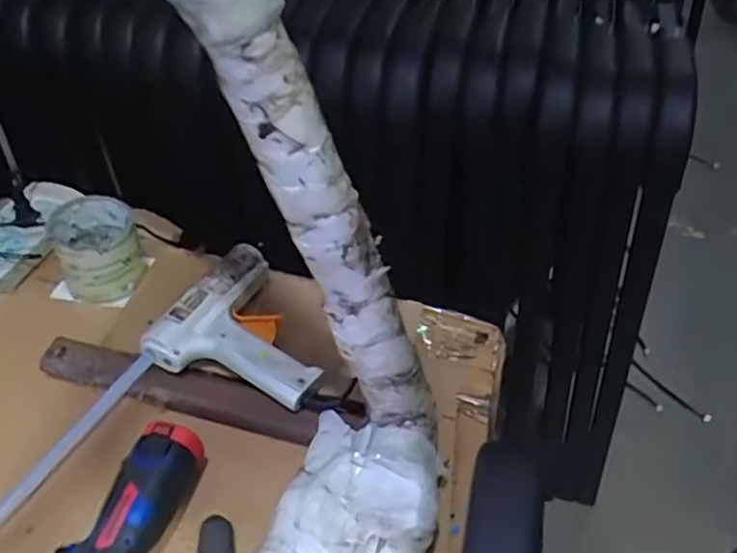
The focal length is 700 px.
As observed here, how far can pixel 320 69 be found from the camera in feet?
3.909

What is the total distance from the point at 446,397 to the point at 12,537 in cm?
39.8

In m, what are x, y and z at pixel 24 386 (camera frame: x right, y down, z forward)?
(-0.337, 0.108, 0.681)

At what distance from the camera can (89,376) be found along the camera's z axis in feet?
2.205

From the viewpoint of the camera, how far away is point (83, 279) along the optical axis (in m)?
0.746

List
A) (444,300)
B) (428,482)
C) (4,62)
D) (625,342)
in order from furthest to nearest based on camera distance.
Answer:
1. (444,300)
2. (625,342)
3. (4,62)
4. (428,482)

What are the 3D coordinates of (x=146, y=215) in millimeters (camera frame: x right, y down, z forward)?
(-309, -84, 967)

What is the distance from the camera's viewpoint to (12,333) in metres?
0.734

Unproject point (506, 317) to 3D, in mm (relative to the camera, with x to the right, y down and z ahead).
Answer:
(397, 116, 1996)

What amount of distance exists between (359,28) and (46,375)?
0.689 meters

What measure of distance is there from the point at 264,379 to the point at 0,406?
25.6cm

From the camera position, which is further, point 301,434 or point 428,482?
point 301,434

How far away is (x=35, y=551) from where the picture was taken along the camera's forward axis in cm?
56.9

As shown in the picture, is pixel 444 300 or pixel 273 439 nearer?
pixel 273 439

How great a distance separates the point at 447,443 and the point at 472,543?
8.31 inches

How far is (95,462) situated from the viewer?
611 mm

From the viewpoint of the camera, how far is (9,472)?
61.1 centimetres

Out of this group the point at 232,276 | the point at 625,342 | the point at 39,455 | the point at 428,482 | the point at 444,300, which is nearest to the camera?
the point at 428,482

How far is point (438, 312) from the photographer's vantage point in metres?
0.783

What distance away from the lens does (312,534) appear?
0.535 metres

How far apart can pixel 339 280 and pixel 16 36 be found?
779 millimetres

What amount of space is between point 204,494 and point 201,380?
12.2cm
